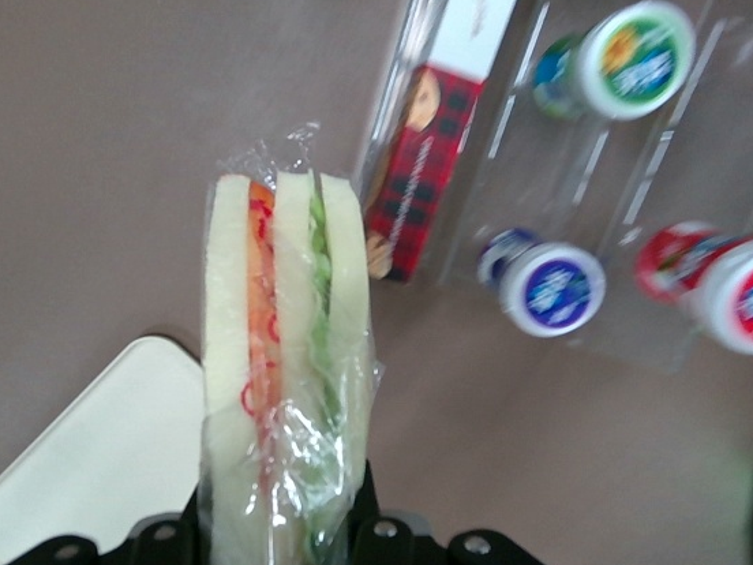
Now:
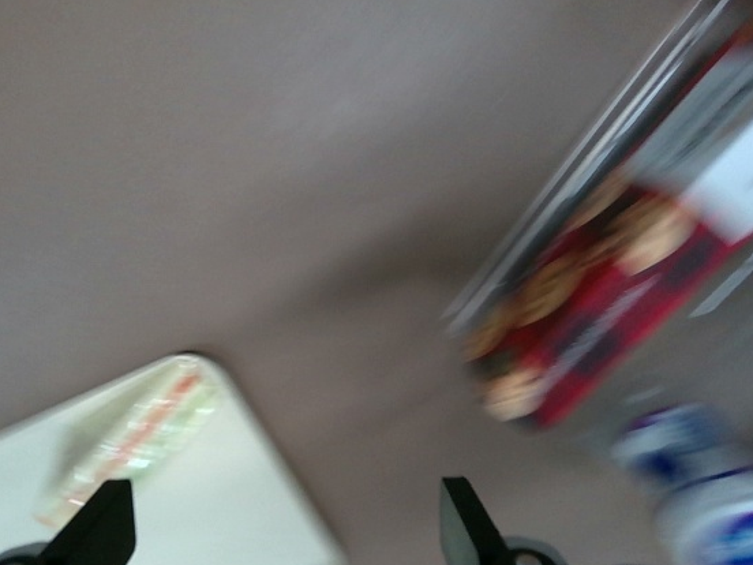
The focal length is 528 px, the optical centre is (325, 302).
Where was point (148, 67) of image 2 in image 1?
[36, 111]
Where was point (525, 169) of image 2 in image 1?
[351, 94]
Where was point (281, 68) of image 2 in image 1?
[138, 78]
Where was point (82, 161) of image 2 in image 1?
[8, 203]
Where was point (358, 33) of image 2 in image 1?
[186, 32]
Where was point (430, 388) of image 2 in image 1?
hidden
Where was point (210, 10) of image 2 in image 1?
[69, 50]
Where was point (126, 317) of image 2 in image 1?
[84, 322]
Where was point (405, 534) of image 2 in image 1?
[376, 435]
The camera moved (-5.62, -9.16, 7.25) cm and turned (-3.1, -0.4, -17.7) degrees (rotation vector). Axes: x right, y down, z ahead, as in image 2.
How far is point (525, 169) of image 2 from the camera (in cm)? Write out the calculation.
In image 1: (351, 94)
Lens distortion: small
Without the rotation = (351, 94) rotated by (3.1, 0.4, 17.7) degrees = (423, 79)
Disparity in x = 423 − 525 = -102 px
Pixels from centre = 423 − 325 = 98 px
Depth = (focal length × move right − pixels from centre × move ahead) ÷ disparity = (528 × (-5.62) − 98 × 7.25) ÷ (-102) = (-2967.36 − 710.5) ÷ (-102) = -3677.86 ÷ (-102) = 36.1 cm
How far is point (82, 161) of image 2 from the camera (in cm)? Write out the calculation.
In image 1: (8, 203)
Lens distortion: small
Without the rotation = (8, 203) rotated by (3.1, 0.4, 17.7) degrees = (58, 81)
Disparity in y = 81 − 161 = -80 px
Pixels from centre = 81 − 302 = -221 px
Depth = (focal length × move down − pixels from centre × move ahead) ÷ disparity = (528 × (-9.16) − (-221) × 7.25) ÷ (-80) = (-4836.48 − (-1602.25)) ÷ (-80) = -3234.23 ÷ (-80) = 40.4 cm
